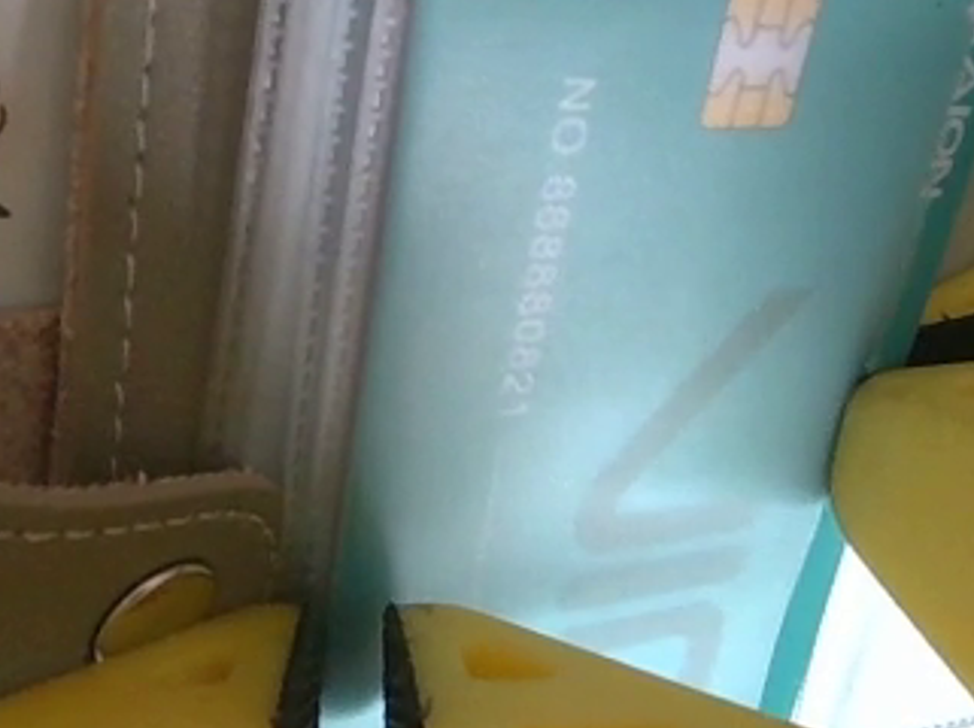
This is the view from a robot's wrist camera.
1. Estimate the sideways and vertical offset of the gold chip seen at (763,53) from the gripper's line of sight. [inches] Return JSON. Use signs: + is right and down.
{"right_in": 1.2, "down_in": -1.8}
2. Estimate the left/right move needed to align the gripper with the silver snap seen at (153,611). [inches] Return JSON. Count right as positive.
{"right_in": -0.5}
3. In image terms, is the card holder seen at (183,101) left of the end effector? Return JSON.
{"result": true}
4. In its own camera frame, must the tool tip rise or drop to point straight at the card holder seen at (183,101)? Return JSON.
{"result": "up"}
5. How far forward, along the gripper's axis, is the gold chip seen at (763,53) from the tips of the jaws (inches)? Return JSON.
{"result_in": 0.5}
